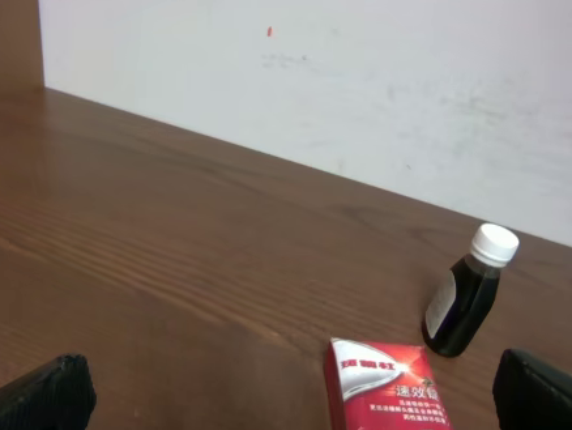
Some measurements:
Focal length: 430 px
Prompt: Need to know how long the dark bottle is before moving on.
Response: It's about 11.5cm long.

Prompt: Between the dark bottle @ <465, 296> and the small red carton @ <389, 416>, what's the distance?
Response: Estimated: 12.6cm.

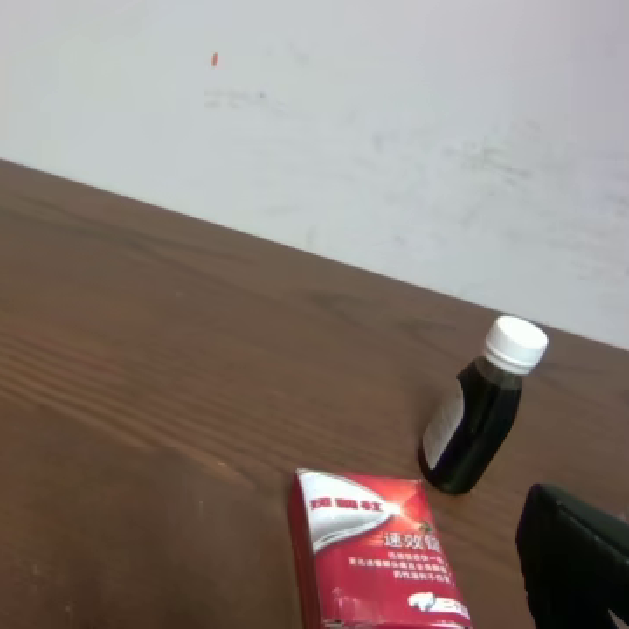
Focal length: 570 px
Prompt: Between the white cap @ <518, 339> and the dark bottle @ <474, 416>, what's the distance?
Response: Estimated: 5.2cm.

